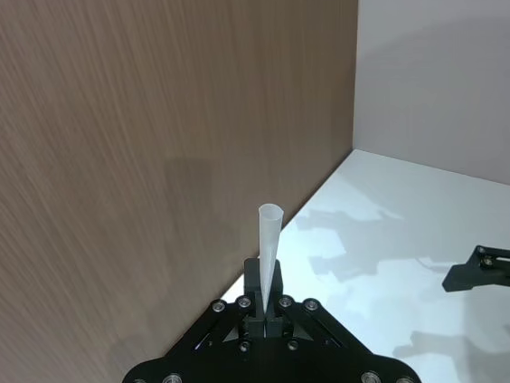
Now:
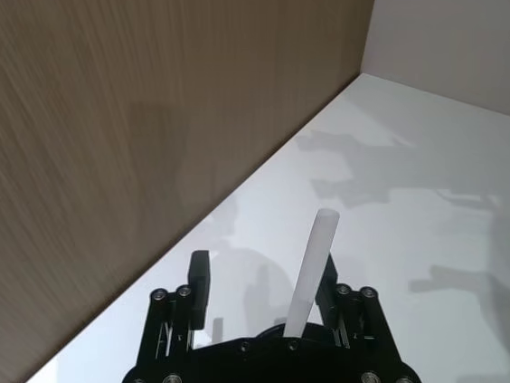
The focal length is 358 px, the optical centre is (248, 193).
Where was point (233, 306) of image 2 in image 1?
hidden
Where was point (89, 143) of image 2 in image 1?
[125, 262]
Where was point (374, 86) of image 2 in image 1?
[366, 161]
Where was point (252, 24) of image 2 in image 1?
[244, 148]
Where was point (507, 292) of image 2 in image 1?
[481, 353]
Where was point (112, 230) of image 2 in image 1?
[145, 320]
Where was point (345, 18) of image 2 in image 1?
[328, 115]
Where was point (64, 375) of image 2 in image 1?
out of view
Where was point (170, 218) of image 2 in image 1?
[190, 303]
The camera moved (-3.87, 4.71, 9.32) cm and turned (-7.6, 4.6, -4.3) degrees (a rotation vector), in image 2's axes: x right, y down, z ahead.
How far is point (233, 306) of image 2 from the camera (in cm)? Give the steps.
Same point in image 1: hidden, so can't triangulate
Estimated depth ≈ 34.6 cm
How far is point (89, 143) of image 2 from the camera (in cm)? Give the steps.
Same point in image 1: (125, 262)
Lens distortion: small
Without the rotation = (125, 262) rotated by (7.6, -4.6, 4.3) degrees = (91, 205)
Parallax in y = 205 - 143 = 62 px
Pixels from centre = 205 - 193 = 12 px
Depth = (focal length * move down - pixels from centre * move ahead) / parallax = (358 * 4.71 - 12 * 9.32) / 62 = (1686.18 - 111.84) / 62 = 1574.34 / 62 = 25.4 cm
